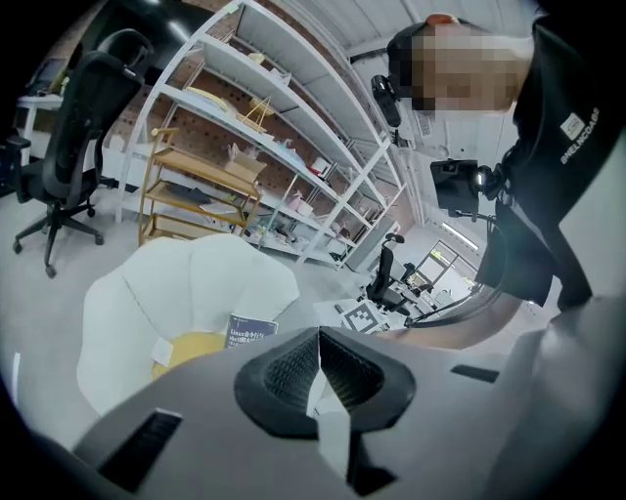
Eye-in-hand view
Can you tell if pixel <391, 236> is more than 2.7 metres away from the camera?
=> No
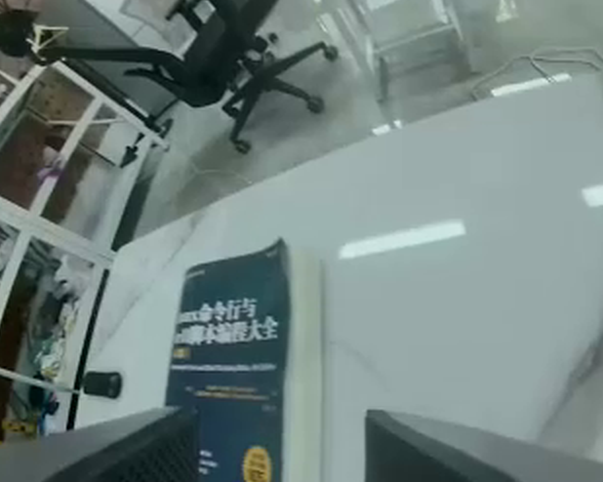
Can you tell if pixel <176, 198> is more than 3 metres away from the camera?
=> No
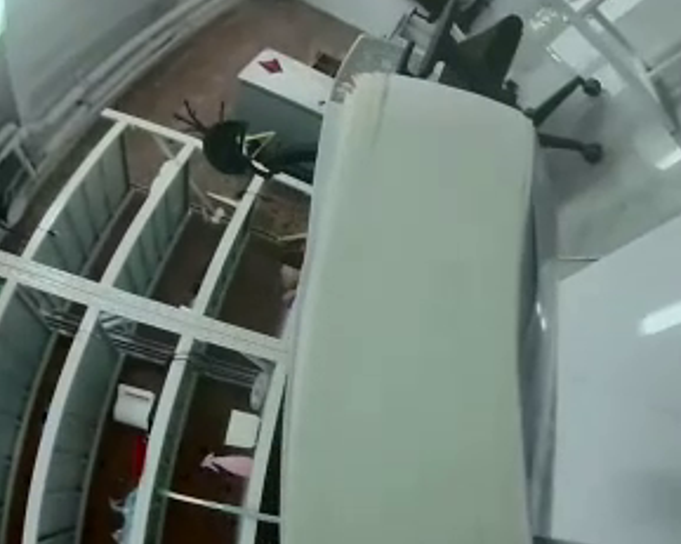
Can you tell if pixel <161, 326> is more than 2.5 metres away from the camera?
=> No
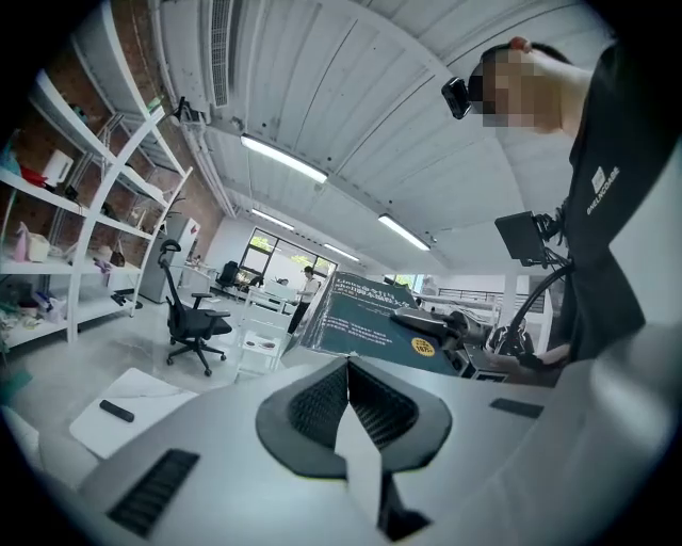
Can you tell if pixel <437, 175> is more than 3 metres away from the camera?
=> No
